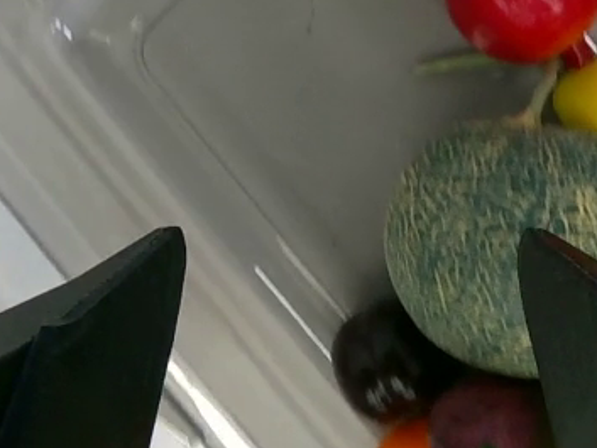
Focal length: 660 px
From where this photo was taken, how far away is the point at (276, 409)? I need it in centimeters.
It's 40.5 centimeters away.

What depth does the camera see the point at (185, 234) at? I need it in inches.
15.6 inches.

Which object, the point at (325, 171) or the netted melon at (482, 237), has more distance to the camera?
The point at (325, 171) lies farther out.

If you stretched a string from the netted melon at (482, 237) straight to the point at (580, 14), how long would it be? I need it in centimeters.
They're about 11.5 centimeters apart.

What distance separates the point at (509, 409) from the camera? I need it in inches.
The camera is 10.7 inches from the point at (509, 409).

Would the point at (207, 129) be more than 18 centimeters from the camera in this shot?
Yep

